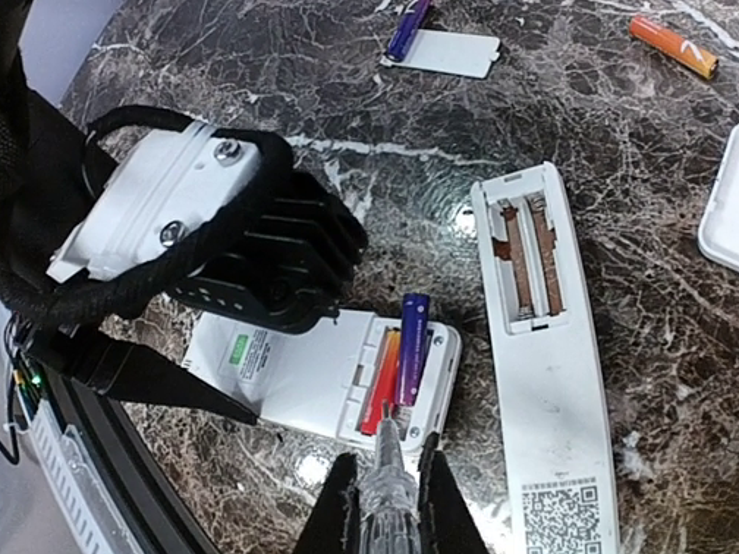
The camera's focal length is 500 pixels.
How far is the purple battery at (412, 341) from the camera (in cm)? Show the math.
Physical span: about 4.3 cm
Edge pixels: (408, 405), (416, 293)
Span in pixels = sqrt((416 - 408)^2 + (405 - 293)^2) = 112 px
Distance from the camera = focal length * physical span / span in pixels = 500 * 4.3 / 112 = 19.2 cm
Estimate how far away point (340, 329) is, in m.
0.205
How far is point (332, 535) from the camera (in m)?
0.063
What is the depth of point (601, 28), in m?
0.207
